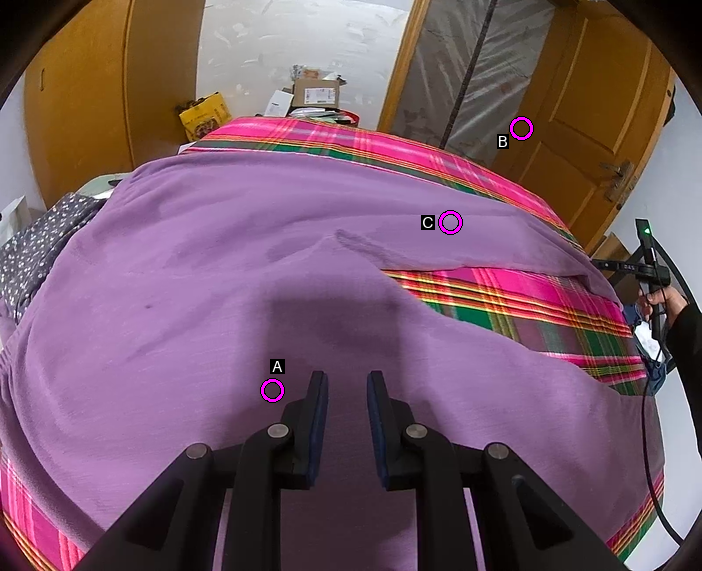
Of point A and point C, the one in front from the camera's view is point A.
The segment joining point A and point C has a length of 0.224 m.
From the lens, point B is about 0.990 m away.
